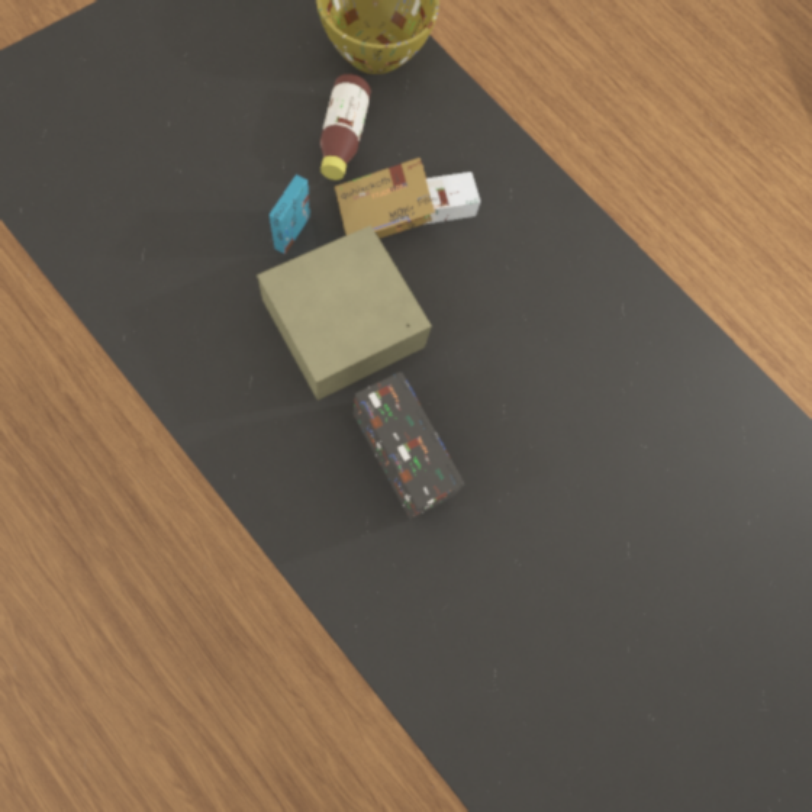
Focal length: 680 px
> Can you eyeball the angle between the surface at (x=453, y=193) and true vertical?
90 degrees.
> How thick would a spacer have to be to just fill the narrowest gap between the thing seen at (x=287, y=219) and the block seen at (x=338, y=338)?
4.5 centimetres.
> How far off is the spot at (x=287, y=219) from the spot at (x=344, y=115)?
17.7 centimetres.
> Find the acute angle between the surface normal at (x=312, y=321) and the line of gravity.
0 degrees.
